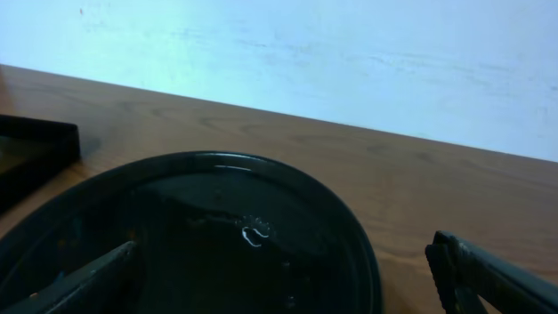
real distance the point at (237, 172) to the point at (192, 293) - 186 millimeters.
depth reading for the white wall at (307, 49) - 545 millimeters.
viewer distance to the point at (237, 172) - 414 millimeters.
closer one (the point at (357, 284), the point at (139, 168)) - The point at (357, 284).
larger camera distance the point at (187, 267) or the point at (199, 167) - The point at (199, 167).
additional distance the point at (264, 132) beyond the point at (192, 293) - 287 millimeters.
